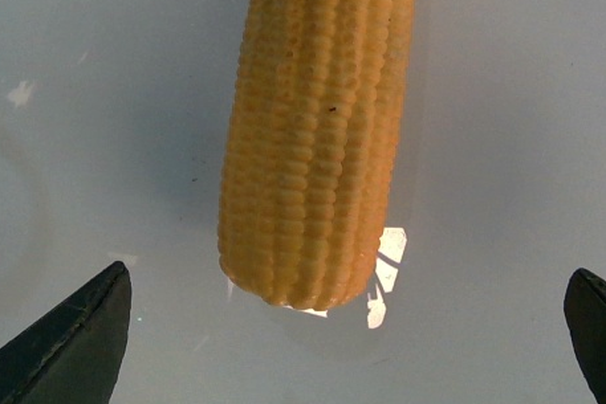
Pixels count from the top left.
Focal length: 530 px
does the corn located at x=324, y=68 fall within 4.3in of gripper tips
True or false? true
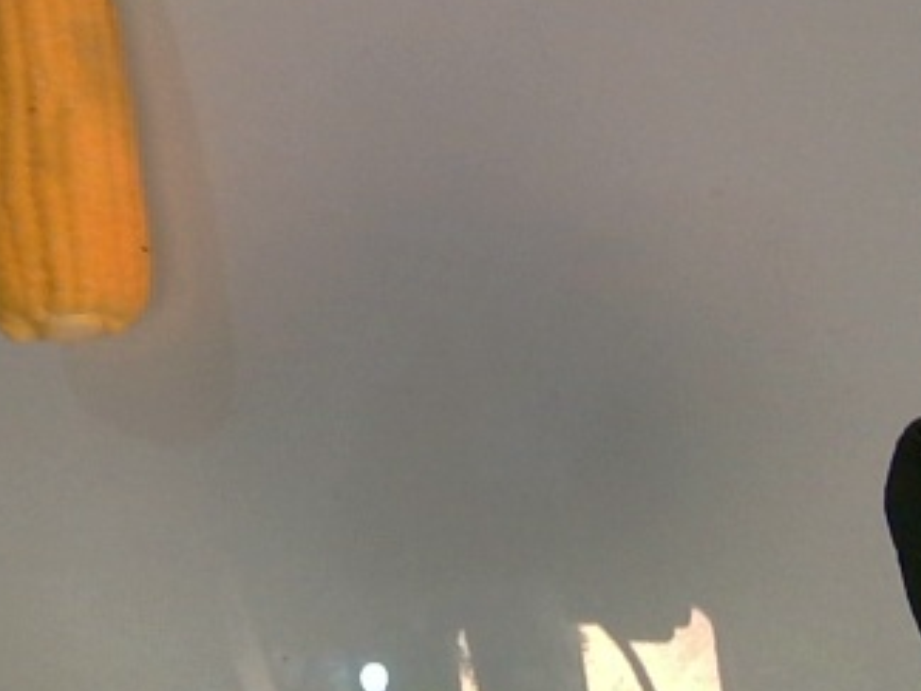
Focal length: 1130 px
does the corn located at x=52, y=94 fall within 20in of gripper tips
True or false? true
